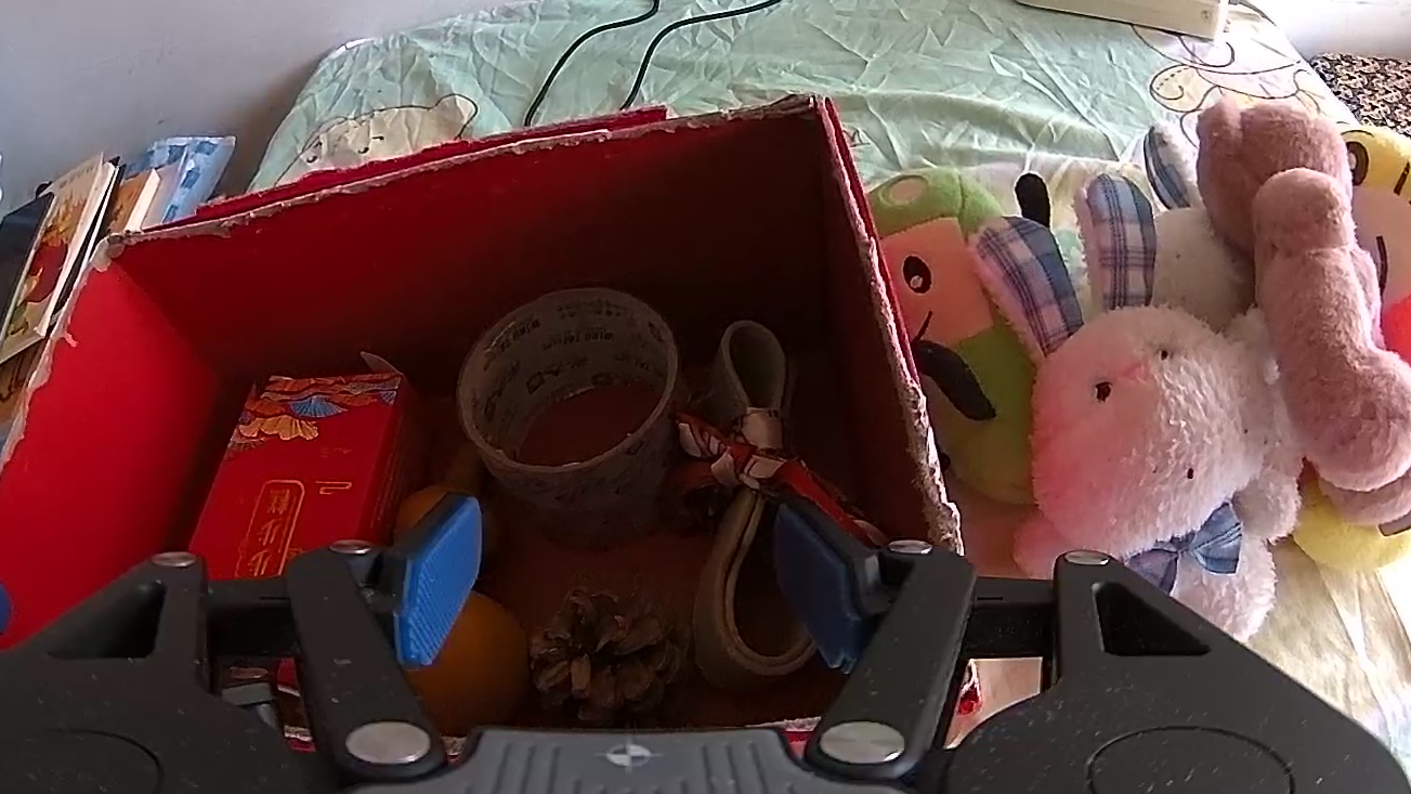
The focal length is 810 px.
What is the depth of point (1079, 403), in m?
0.21
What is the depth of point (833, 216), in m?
0.25
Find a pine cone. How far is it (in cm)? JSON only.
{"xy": [604, 662], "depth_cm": 23.1}
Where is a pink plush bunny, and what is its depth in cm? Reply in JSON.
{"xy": [1163, 447], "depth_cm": 17.6}
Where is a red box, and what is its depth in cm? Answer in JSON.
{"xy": [315, 461], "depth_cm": 29.3}
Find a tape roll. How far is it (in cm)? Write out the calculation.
Pixel: (579, 339)
Opposite edges: (560, 536), (573, 290)
Size in the image = √((573 - 560)² + (536 - 290)²) = 246 px
Physical size ≈ 9.3 cm
Depth = focal length × physical size / size in the image = 810 × 9.3 / 246 = 30.6 cm
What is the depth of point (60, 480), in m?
0.24
